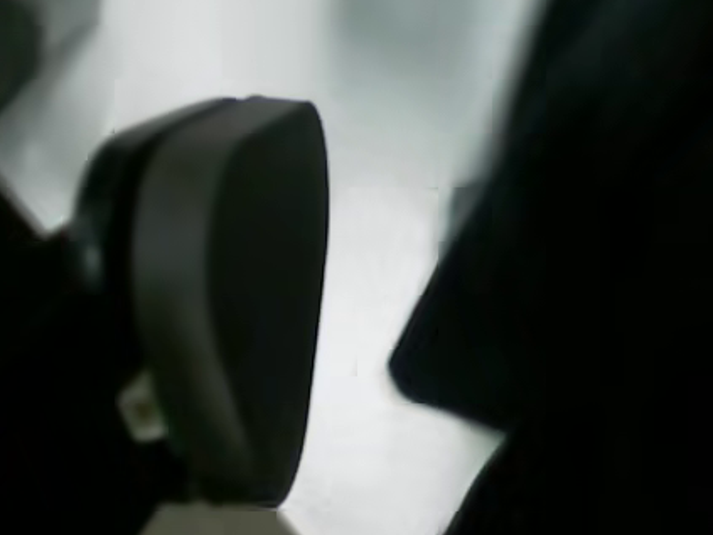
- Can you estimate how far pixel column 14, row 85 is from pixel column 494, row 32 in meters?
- about 0.147 m
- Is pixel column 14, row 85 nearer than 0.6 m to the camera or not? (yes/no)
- yes
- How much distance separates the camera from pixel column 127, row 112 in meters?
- about 0.266 m
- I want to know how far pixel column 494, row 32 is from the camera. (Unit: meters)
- about 0.187 m
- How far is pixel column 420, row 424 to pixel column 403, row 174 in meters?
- about 0.056 m
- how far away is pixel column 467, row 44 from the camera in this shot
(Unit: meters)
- about 0.192 m
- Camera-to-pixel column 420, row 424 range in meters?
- about 0.211 m
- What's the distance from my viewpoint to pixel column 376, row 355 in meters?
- about 0.217 m
